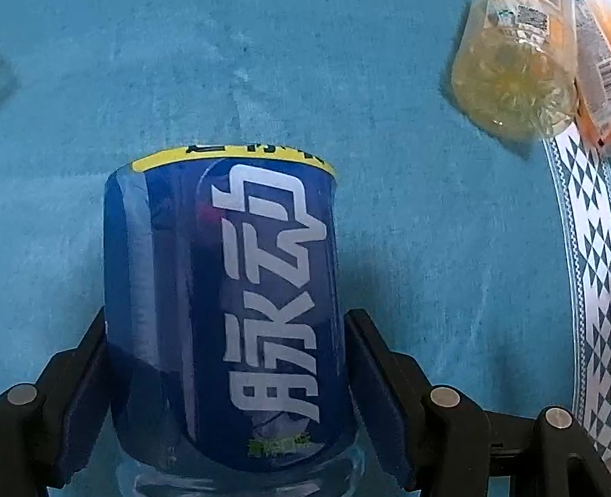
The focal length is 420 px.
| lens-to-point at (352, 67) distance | 168 mm |
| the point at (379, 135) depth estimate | 166 mm |
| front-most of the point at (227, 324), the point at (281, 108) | The point at (227, 324) |
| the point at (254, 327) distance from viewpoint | 78 mm |
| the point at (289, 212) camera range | 84 mm |
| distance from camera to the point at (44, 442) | 60 mm |
